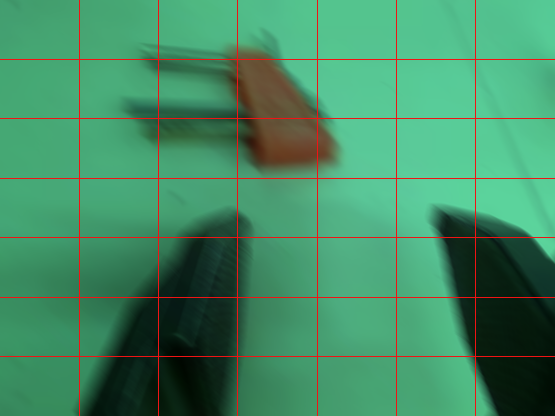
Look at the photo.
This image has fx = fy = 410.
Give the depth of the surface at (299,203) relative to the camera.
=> ~13.6 centimetres
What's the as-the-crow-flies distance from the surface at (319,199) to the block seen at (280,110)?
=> ~3.3 centimetres
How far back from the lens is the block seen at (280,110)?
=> ~13.4 centimetres
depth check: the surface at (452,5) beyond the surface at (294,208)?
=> yes
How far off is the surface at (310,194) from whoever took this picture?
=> ~14.0 centimetres
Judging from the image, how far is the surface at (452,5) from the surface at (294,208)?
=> ~20.9 centimetres
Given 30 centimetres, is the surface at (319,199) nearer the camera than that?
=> yes
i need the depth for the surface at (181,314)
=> ~6.2 centimetres
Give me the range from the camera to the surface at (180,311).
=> ~6.3 centimetres
